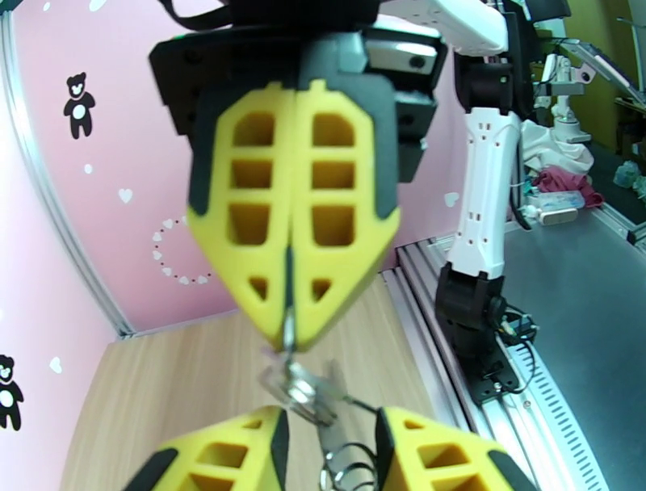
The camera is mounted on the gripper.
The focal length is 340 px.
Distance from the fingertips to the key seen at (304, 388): 0.9in.
